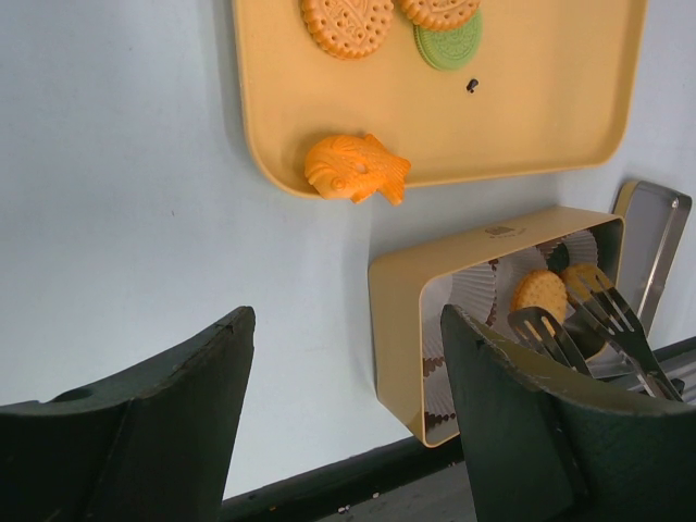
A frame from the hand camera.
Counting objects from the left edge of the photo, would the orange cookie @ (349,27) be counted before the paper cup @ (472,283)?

yes

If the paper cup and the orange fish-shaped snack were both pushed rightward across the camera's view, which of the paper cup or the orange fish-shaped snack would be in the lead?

the paper cup

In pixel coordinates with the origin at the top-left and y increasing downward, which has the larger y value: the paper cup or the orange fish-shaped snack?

the paper cup

